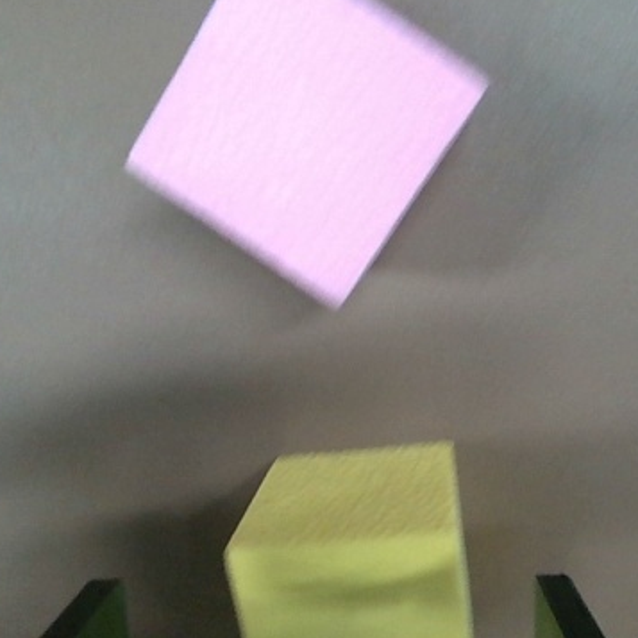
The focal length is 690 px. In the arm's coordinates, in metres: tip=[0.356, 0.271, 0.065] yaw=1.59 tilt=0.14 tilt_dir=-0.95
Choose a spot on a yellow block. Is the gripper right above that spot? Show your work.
Yellow block: pixel (347, 544)
Spot straight below the gripper: (333, 583)
Offset right in the image ≈ 0.003 m
Offset up in the image ≈ 0.010 m
Image right, in the arm's axes = (cos(yaw), sin(yaw)) = (cos(1.59), sin(1.59)) = (-0.019, 1.000)
Image up, in the arm's axes = (-sin(yaw), cos(yaw)) = (-1.000, -0.019)
Move = offset right × image right + offset up × image up = 0.003 × (-0.019, 1.000) + 0.010 × (-1.000, -0.019) = (-0.010, 0.003) m
Goal = tip + move = (0.356, 0.271) + (-0.010, 0.003) = (0.346, 0.274) m
Length of the move = √((-0.010)² + 0.003²) = 0.010 m
Lined up (within 0.02 m)? 0.010 < 0.02, so yes
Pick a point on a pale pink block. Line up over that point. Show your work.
Pale pink block: pixel (308, 115)
Spot straight below the gripper: (333, 583)
Offset right in the image ≈ -0.004 m
Offset up in the image ≈ 0.109 m
Image right, in the arm's axes = (cos(yaw), sin(yaw)) = (cos(1.59), sin(1.59)) = (-0.019, 1.000)
Image up, in the arm's axes = (-sin(yaw), cos(yaw)) = (-1.000, -0.019)
Move = offset right × image right + offset up × image up = -0.004 × (-0.019, 1.000) + 0.109 × (-1.000, -0.019) = (-0.109, -0.006) m
Goal = tip + move = (0.356, 0.271) + (-0.109, -0.006) = (0.247, 0.265) m
Length of the move = √((-0.109)² + (-0.006)²) = 0.109 m
Lined up before moving (within 0.02 m)? 0.109 ≥ 0.02, so no
